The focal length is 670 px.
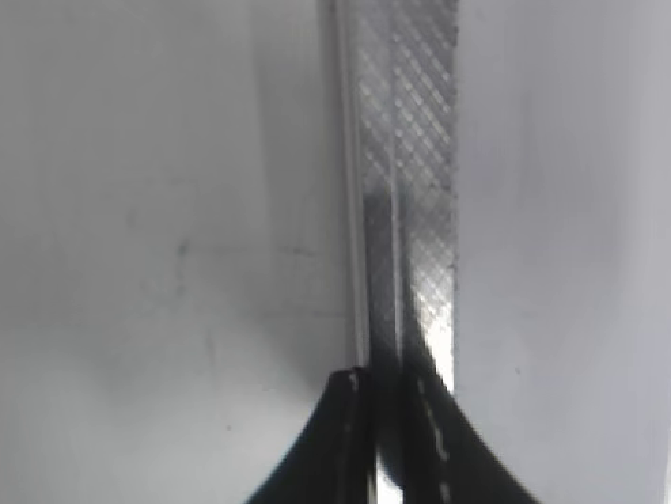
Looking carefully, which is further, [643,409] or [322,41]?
[643,409]

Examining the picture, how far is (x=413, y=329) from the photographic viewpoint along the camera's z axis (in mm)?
107

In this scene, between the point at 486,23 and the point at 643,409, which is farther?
the point at 643,409

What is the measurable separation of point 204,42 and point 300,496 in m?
0.06

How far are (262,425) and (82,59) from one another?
66mm

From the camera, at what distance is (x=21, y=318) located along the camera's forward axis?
11.1cm

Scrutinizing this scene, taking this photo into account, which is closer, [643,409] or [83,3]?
[83,3]

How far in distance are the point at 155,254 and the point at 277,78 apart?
3.4 cm

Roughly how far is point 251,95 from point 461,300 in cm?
4.8

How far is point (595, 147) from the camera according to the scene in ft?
0.36

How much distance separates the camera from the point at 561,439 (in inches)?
4.92

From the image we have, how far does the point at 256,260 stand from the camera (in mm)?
107

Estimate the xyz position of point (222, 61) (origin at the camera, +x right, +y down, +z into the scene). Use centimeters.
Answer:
(-1.6, -2.8, 9.8)

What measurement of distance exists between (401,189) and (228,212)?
27 mm

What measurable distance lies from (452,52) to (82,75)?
55 millimetres

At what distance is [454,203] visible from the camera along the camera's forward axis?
10.5 cm

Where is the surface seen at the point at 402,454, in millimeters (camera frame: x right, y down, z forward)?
(10, 31, 103)

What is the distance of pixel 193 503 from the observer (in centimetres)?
12.5

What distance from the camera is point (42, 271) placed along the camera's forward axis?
0.358 ft

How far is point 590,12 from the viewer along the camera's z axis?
0.10 metres

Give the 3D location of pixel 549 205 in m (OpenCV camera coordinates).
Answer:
(0.035, -0.008, 0.109)
